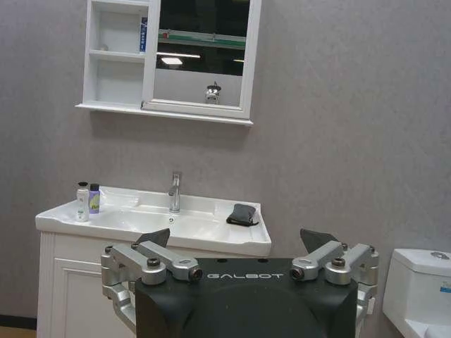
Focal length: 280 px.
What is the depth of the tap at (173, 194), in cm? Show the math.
Physical size ≈ 19.5 cm
Edge pixels: (173, 213), (175, 172)
Size in pixels = √((175 − 173)² + (213 − 172)²) = 41 px
Distance from the camera = focal length × physical size ÷ size in pixels = 280 × 19.5 ÷ 41 = 133.2 cm
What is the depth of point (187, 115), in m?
1.20
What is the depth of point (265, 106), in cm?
130.1
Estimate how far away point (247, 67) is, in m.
1.18
